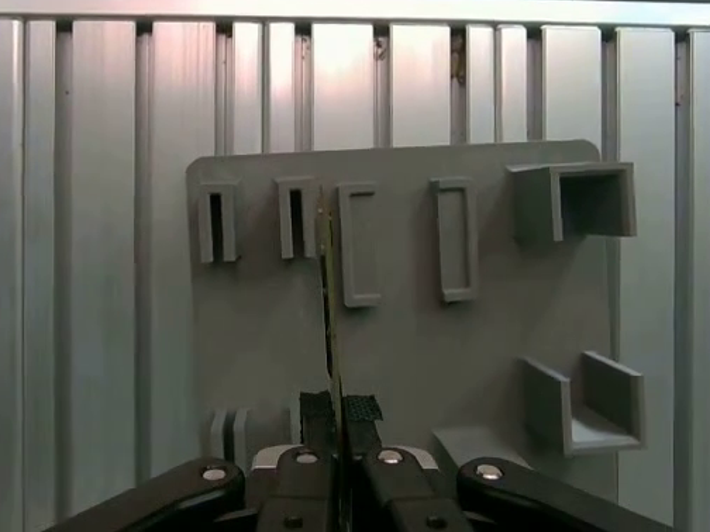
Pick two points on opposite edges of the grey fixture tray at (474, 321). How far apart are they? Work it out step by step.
True size ≈ 20.6 cm
Edge pixels: (196, 336), (608, 317)
Size in pixels = sqrt((608 - 196)^2 + (336 - 317)^2) = 412 px
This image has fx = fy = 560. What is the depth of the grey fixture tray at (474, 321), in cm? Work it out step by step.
Depth = focal length * true size / size in pixels = 560 * 20.6 / 412 = 28.0 cm
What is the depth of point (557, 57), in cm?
28.6
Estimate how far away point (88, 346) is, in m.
0.274
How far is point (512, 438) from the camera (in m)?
0.276
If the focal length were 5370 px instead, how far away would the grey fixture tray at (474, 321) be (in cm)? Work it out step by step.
Depth = focal length * true size / size in pixels = 5370 * 20.6 / 412 = 268.5 cm
